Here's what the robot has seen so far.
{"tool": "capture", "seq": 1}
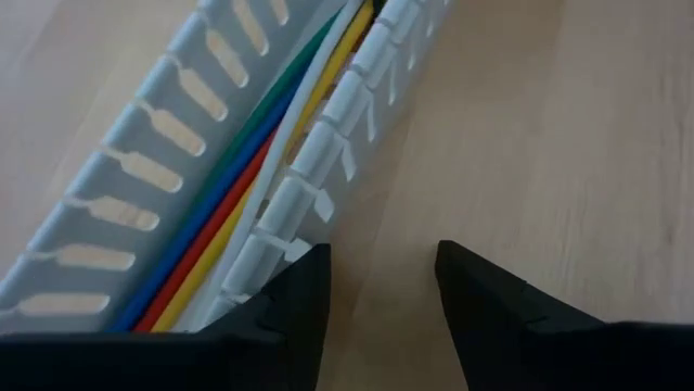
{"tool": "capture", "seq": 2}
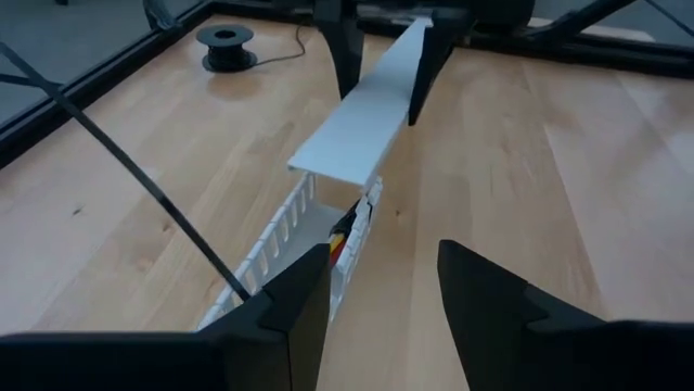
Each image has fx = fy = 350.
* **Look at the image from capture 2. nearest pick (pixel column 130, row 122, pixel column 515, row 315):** pixel column 515, row 315
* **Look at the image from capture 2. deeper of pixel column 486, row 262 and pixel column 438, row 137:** pixel column 438, row 137
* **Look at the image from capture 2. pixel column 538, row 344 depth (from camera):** 2.3 inches
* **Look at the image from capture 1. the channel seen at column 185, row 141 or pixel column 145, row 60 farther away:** pixel column 145, row 60
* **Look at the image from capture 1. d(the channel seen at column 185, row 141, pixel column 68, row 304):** 2.4 inches
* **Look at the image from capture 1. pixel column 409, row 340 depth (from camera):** 4.2 inches
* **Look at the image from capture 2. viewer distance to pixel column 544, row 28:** 19.6 inches
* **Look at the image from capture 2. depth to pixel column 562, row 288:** 9.5 inches
